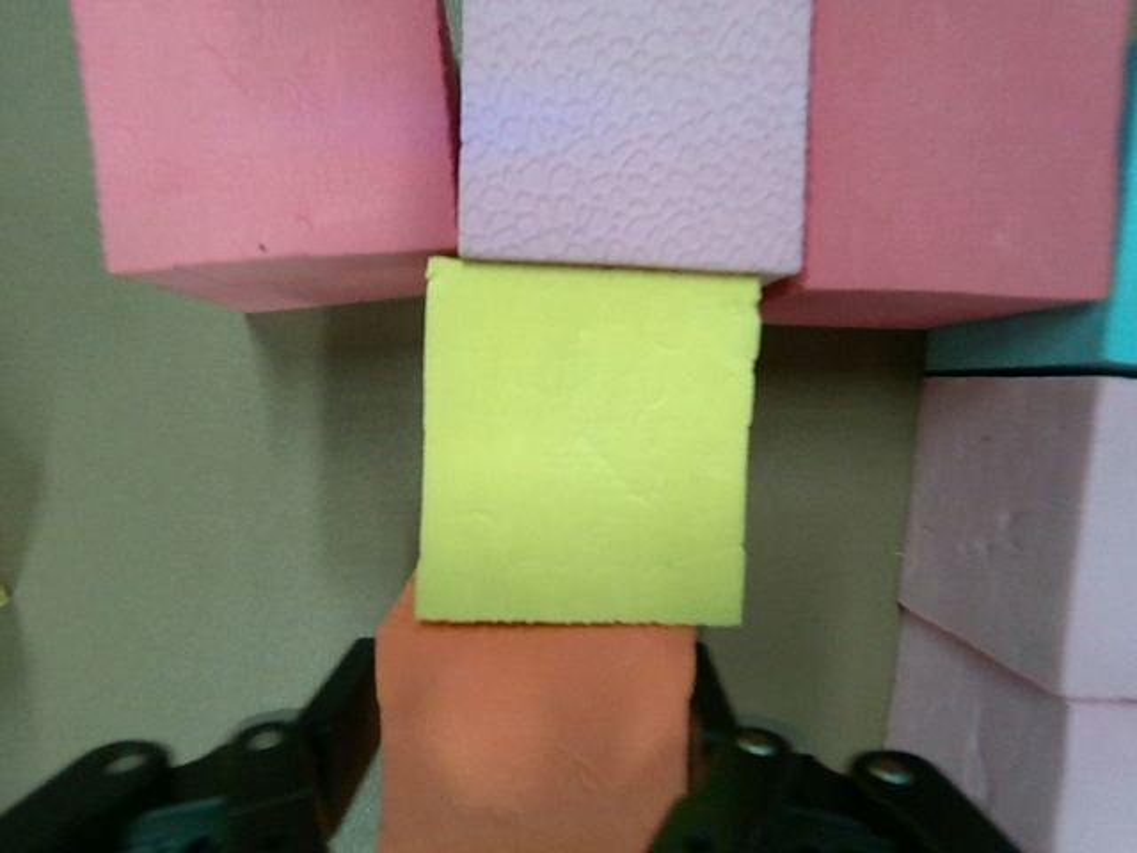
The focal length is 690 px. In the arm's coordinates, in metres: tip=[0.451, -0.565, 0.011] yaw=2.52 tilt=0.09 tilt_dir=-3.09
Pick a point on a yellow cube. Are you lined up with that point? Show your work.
Yellow cube: at (587, 445)
Spot straight below the gripper: (530, 694)
Gap right in the image ≈ 0.012 m
Gap up in the image ≈ 0.061 m
Image right, in the arm's axes = (cos(yaw), sin(yaw)) = (cos(2.52), sin(2.52)) = (-0.813, 0.582)
Image up, in the arm's axes = (-sin(yaw), cos(yaw)) = (-0.582, -0.813)
Move = gap right · image right + gap up · image up = 0.012 · (-0.813, 0.582) + 0.061 · (-0.582, -0.813) = (-0.045, -0.043) m
Target = tip + move = (0.451, -0.565) + (-0.045, -0.043) = (0.406, -0.608) m
Distance to move = √((-0.045)² + (-0.043)²) = 0.062 m
Lined up (within 0.02 m)? 0.062 ≥ 0.02, so no
